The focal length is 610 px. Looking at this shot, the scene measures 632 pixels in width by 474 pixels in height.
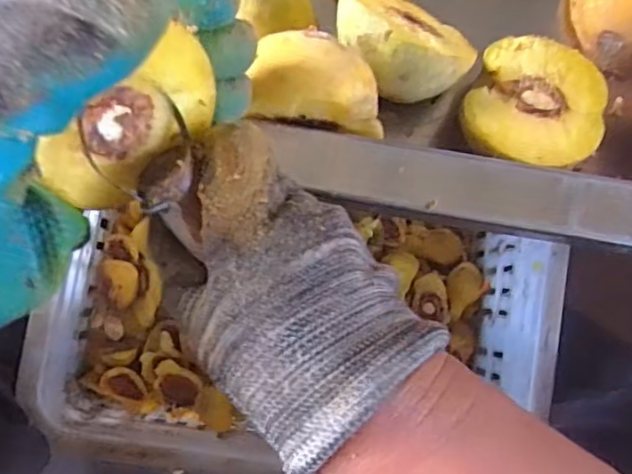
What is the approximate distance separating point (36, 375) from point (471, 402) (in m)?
0.314

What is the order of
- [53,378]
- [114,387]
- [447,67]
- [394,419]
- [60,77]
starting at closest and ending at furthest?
[60,77] → [394,419] → [447,67] → [53,378] → [114,387]

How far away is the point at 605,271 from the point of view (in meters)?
0.680

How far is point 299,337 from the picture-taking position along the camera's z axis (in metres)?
0.178

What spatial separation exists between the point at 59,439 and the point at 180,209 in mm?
271

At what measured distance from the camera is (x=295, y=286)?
0.181m

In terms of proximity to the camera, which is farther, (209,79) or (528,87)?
(528,87)

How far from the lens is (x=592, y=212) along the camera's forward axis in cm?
24.7

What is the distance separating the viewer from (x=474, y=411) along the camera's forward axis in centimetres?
19.0

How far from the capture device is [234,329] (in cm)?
18.2

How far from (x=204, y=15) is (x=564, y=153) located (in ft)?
0.524

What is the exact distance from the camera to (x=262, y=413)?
0.608 ft

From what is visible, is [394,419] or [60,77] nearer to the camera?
[60,77]

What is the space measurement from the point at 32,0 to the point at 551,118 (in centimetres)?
20.8

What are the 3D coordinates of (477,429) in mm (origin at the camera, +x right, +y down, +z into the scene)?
(51, 61, 187)

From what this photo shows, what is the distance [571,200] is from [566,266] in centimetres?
19.9

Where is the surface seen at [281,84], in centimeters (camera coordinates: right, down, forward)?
(-1.2, -5.6, 22.5)

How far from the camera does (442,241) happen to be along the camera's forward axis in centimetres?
55.3

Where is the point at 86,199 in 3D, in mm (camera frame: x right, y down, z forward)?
(-74, -12, 197)

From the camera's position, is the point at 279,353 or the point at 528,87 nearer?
the point at 279,353

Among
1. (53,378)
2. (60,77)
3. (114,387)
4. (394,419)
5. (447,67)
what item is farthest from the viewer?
(114,387)

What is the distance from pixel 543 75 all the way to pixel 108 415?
0.374 metres

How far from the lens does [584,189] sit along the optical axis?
0.804ft
